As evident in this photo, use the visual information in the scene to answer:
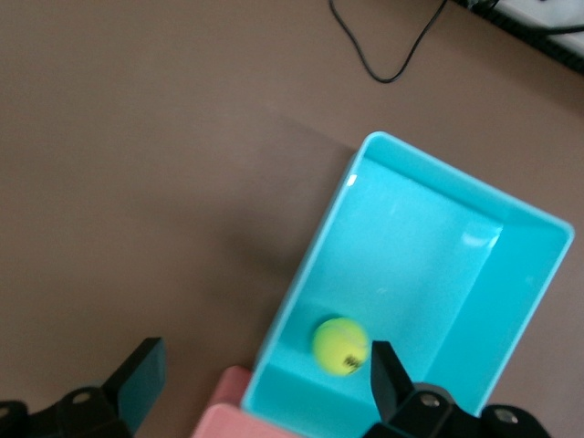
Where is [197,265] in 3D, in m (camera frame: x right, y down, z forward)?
(-0.123, 0.057, 0.449)

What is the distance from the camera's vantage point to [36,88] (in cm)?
41.7

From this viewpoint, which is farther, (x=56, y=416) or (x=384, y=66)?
(x=384, y=66)

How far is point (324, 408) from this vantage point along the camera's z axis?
427mm

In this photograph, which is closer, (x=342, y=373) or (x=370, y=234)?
(x=342, y=373)

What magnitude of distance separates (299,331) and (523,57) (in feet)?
1.48

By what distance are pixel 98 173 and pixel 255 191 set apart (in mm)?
195

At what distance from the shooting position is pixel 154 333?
45.6cm

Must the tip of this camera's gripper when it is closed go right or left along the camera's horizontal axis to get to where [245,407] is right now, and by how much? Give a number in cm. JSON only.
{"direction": "left", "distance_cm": 4.1}

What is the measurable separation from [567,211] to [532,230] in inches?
4.01

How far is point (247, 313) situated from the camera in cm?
45.8

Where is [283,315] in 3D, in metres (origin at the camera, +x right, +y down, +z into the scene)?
(-0.011, 0.098, 0.364)

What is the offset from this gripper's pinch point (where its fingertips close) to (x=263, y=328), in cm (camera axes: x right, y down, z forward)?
(-3.0, 8.1, 29.7)

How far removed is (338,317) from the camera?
0.46m

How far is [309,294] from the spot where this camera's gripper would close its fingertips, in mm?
299

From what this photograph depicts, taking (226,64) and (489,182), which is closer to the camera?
(226,64)

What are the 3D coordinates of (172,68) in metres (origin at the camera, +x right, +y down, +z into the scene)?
(-0.146, -0.182, 0.422)

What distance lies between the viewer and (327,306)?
0.46 meters

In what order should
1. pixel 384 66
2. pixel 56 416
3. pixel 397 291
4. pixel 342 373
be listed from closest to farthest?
1. pixel 56 416
2. pixel 342 373
3. pixel 384 66
4. pixel 397 291

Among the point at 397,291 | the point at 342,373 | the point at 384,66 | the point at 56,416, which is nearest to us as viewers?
the point at 56,416

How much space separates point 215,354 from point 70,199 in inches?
10.55

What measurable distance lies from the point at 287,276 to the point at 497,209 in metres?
0.26

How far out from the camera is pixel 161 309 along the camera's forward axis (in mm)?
453

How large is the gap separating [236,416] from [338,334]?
0.486 feet

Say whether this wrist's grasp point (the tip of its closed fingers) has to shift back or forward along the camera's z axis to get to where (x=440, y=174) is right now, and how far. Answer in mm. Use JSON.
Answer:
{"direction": "forward", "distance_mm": 214}

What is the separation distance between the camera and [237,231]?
447 millimetres

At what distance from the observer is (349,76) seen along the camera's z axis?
433 millimetres
